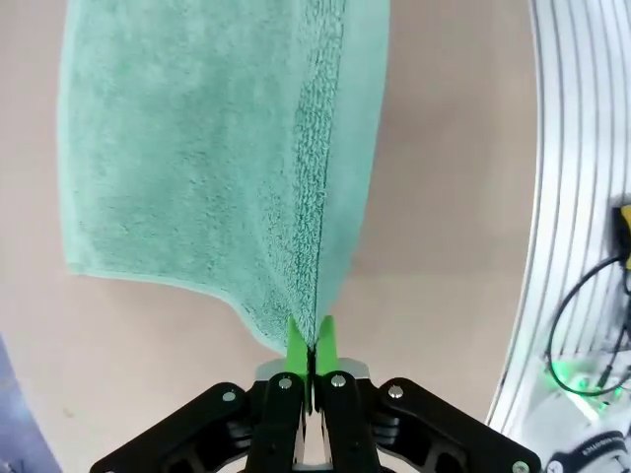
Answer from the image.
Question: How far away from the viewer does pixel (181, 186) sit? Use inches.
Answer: About 10.3 in.

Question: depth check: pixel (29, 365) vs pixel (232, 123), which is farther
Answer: Pixel (29, 365).

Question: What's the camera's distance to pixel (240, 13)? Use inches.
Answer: About 8.8 in.

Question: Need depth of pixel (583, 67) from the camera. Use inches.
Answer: About 12.4 in.

